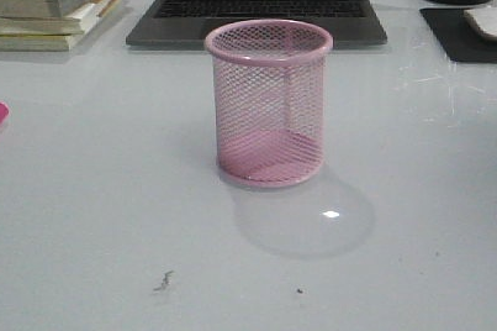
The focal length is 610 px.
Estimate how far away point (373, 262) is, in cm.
36.1
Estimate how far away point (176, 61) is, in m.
0.684
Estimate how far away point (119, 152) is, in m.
0.485
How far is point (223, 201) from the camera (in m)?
0.423
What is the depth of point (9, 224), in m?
0.401
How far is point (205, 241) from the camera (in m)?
0.382
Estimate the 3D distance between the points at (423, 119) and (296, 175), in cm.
15.8
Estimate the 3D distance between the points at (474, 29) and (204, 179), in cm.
41.6
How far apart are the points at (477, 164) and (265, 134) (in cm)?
17.2
